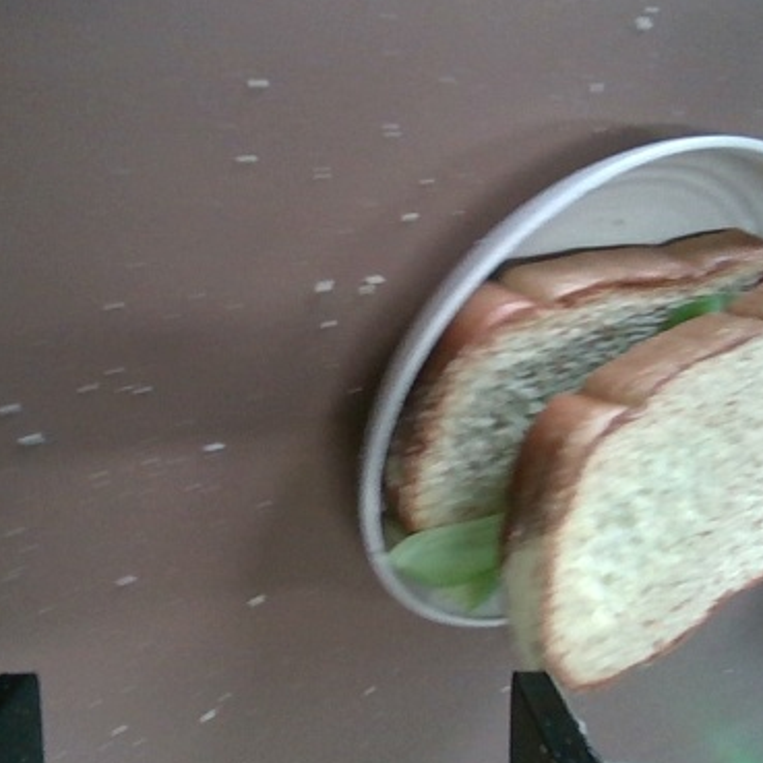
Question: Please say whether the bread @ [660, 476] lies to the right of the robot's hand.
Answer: Yes

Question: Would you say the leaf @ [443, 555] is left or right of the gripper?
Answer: Right

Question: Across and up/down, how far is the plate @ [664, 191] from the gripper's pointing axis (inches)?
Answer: 4.7 in to the right, 4.6 in up

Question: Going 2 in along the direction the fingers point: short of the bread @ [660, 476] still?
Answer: Yes

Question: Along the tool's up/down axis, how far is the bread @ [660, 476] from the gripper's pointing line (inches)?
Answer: 1.0 in up

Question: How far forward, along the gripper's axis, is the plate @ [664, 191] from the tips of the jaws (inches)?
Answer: 4.3 in

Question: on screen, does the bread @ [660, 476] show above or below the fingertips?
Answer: Above

